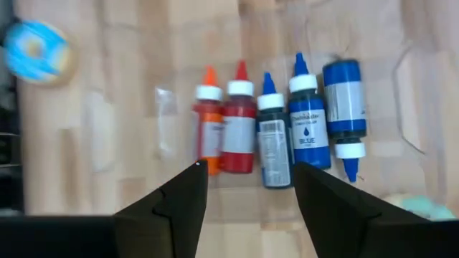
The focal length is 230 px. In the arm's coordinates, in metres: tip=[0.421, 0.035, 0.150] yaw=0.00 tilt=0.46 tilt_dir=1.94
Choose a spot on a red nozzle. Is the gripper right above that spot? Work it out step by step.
Red nozzle: pixel (241, 74)
Where the gripper would land: (263, 156)
Offset right in the picture ~ -0.024 m
Offset up in the picture ~ 0.088 m
Picture right, in the arm's axes = (cos(yaw), sin(yaw)) = (cos(0.00), sin(0.00)) = (1.000, 0.000)
Picture up, in the arm's axes = (-sin(yaw), cos(yaw)) = (0.000, 1.000)
Move = offset right * picture right + offset up * picture up = -0.024 * (1.000, 0.000) + 0.088 * (0.000, 1.000) = (-0.024, 0.088) m
Goal = tip + move = (0.421, 0.035) + (-0.024, 0.088) = (0.397, 0.123) m
Length of the move = sqrt((-0.024)**2 + 0.088**2) = 0.091 m
Lined up (within 0.02 m)? 0.091 >= 0.02, so no
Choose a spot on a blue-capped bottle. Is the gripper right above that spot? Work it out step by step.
Blue-capped bottle: pixel (346, 122)
Where the gripper would land: (263, 156)
Offset right in the picture ~ 0.080 m
Offset up in the picture ~ 0.034 m
Picture right, in the arm's axes = (cos(yaw), sin(yaw)) = (cos(0.00), sin(0.00)) = (1.000, 0.000)
Picture up, in the arm's axes = (-sin(yaw), cos(yaw)) = (0.000, 1.000)
Move = offset right * picture right + offset up * picture up = 0.080 * (1.000, 0.000) + 0.034 * (0.000, 1.000) = (0.080, 0.034) m
Goal = tip + move = (0.421, 0.035) + (0.080, 0.034) = (0.501, 0.069) m
Length of the move = sqrt(0.080**2 + 0.034**2) = 0.087 m
Lined up (within 0.02 m)? 0.087 >= 0.02, so no
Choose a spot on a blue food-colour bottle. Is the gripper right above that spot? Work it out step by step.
Blue food-colour bottle: pixel (306, 108)
Where the gripper would land: (263, 156)
Offset right in the picture ~ 0.043 m
Offset up in the picture ~ 0.048 m
Picture right, in the arm's axes = (cos(yaw), sin(yaw)) = (cos(0.00), sin(0.00)) = (1.000, 0.000)
Picture up, in the arm's axes = (-sin(yaw), cos(yaw)) = (0.000, 1.000)
Move = offset right * picture right + offset up * picture up = 0.043 * (1.000, 0.000) + 0.048 * (0.000, 1.000) = (0.043, 0.048) m
Goal = tip + move = (0.421, 0.035) + (0.043, 0.048) = (0.464, 0.083) m
Length of the move = sqrt(0.043**2 + 0.048**2) = 0.064 m
Lined up (within 0.02 m)? 0.064 >= 0.02, so no
